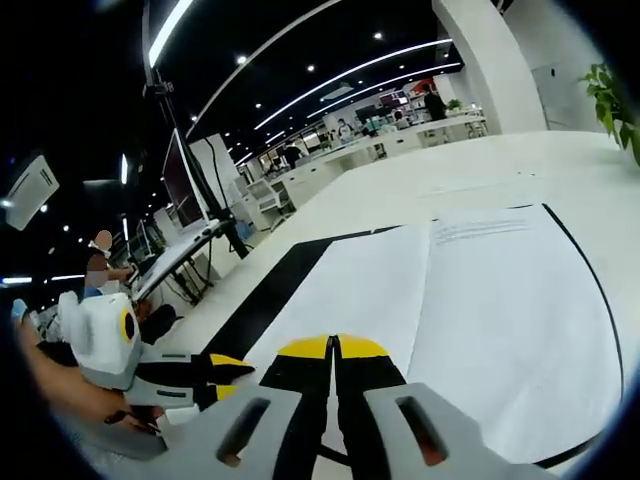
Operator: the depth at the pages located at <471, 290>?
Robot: About 15.2 cm
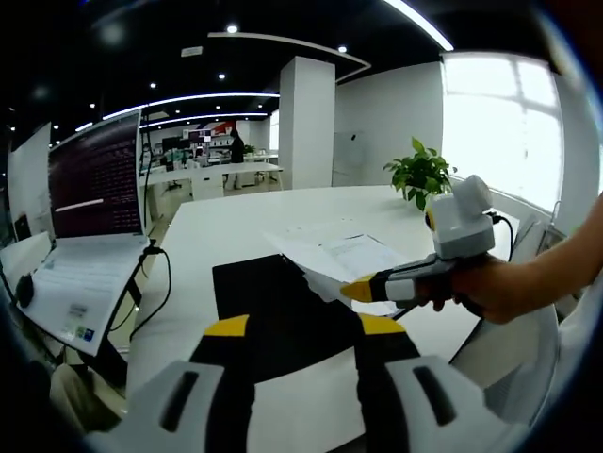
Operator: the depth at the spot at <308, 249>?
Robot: About 54.4 cm
